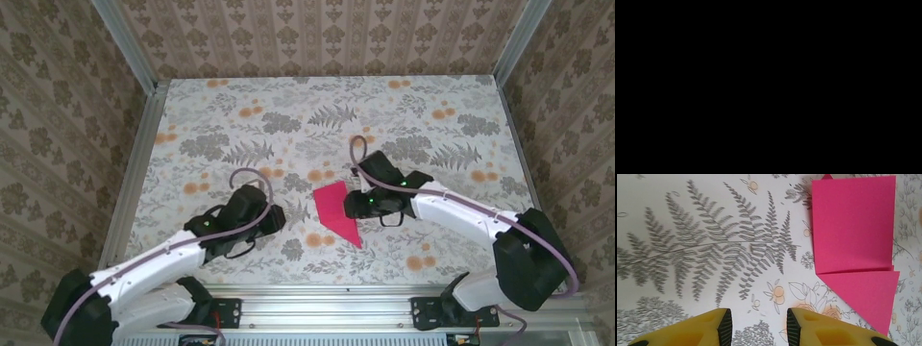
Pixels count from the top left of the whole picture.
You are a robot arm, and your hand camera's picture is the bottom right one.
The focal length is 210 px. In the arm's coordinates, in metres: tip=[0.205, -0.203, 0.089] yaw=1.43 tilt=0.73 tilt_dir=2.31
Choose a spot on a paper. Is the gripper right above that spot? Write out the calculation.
Paper: at (853, 236)
Spot straight below the gripper: (710, 293)
Offset right in the picture: about 0.148 m
Offset up in the picture: about 0.049 m
Picture right, in the arm's axes = (cos(yaw), sin(yaw)) = (cos(1.43), sin(1.43)) = (0.140, 0.990)
Picture up, in the arm's axes = (-sin(yaw), cos(yaw)) = (-0.990, 0.140)
Move = offset right * picture right + offset up * picture up = 0.148 * (0.140, 0.990) + 0.049 * (-0.990, 0.140) = (-0.028, 0.153) m
Target = tip + move = (0.205, -0.203) + (-0.028, 0.153) = (0.177, -0.050) m
Length of the move = sqrt((-0.028)^2 + 0.153^2) = 0.156 m
Lined up (within 0.02 m)? 0.156 >= 0.02, so no
